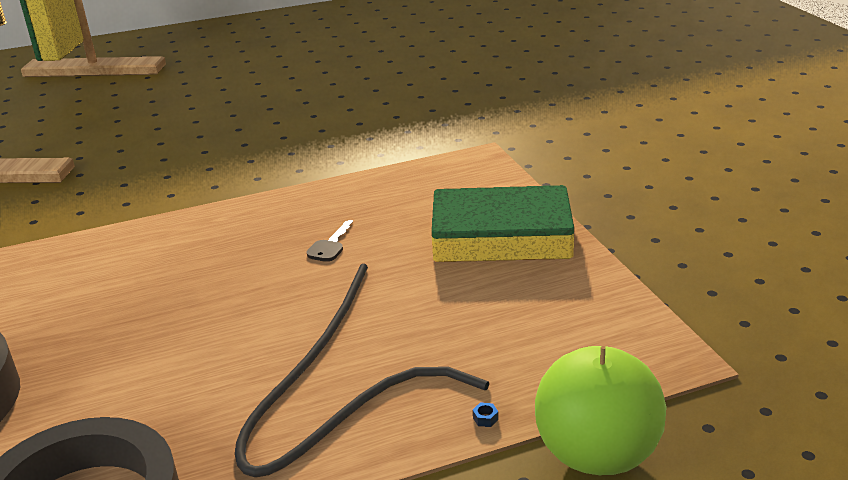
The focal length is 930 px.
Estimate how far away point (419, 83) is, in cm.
98.6
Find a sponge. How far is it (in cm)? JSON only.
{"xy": [502, 224], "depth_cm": 66.9}
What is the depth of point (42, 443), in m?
0.504
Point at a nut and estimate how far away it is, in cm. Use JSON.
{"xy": [485, 410], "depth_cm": 53.8}
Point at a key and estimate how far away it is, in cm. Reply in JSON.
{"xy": [329, 246], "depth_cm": 70.2}
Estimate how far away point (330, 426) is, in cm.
53.1
